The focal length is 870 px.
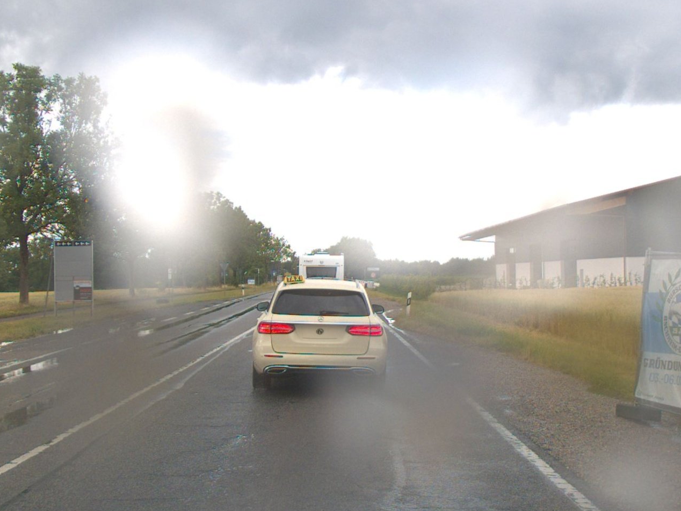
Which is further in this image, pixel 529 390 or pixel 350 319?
pixel 529 390

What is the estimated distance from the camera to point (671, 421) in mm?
10546

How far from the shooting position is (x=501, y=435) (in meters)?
8.52

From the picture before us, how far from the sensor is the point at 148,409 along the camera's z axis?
391 inches

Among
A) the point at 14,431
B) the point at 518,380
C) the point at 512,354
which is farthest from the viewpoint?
the point at 512,354

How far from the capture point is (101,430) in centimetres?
864

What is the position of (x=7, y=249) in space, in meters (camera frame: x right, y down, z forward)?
(-18.43, -0.30, 48.08)

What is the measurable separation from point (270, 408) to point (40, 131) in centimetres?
4890

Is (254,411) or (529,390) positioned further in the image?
(529,390)

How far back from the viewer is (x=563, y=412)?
1048cm

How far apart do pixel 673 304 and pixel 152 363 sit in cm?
927

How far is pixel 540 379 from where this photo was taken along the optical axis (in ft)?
47.1

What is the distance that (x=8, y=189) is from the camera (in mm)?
40212

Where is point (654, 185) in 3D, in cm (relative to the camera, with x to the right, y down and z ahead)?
(2530, -539, 6989)

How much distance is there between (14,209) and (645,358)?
140ft

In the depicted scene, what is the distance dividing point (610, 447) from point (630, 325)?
1245 cm

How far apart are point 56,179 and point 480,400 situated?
40785mm

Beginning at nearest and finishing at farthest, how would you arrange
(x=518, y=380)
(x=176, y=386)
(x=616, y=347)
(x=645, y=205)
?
(x=176, y=386), (x=518, y=380), (x=616, y=347), (x=645, y=205)

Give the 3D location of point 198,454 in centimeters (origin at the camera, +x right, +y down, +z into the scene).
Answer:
(-123, 165, 754)

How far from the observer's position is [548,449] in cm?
809

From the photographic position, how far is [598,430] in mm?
9434

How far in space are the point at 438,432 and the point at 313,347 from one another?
2.57m
